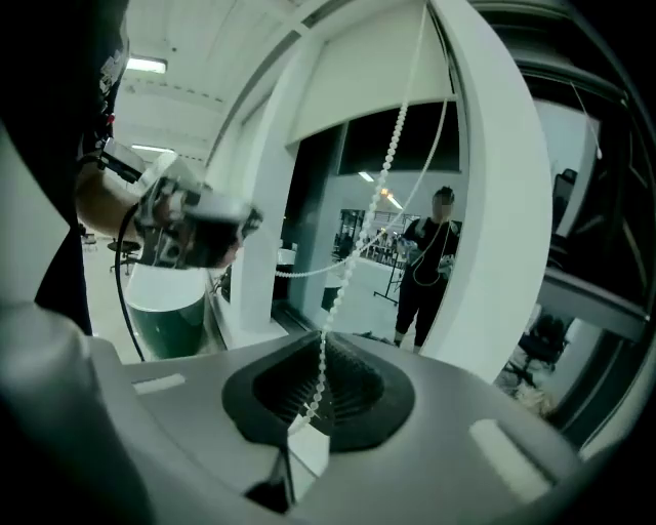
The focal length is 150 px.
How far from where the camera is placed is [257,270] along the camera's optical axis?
0.713m

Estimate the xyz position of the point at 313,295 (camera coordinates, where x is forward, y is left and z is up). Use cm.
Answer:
(103.1, 9.3, -25.4)

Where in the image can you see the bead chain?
(359, 247)

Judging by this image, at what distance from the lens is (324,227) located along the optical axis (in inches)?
37.76

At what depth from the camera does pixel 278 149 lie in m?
0.625

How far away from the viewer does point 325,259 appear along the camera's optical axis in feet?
3.387

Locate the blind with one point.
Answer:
(368, 82)

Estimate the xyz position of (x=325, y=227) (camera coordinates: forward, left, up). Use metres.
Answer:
(0.963, 0.008, 0.199)

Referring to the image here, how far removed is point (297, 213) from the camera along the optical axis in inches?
39.27

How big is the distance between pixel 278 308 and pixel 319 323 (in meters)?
0.306

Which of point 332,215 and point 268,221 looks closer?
point 268,221

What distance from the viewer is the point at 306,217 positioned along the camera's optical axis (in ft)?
3.139

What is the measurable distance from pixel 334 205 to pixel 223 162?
1.835 meters

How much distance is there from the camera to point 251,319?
2.432 feet

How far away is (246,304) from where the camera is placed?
708 mm

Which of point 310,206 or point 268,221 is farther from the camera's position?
point 310,206

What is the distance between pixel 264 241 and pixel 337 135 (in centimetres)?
79.9

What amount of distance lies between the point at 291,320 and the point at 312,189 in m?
0.831
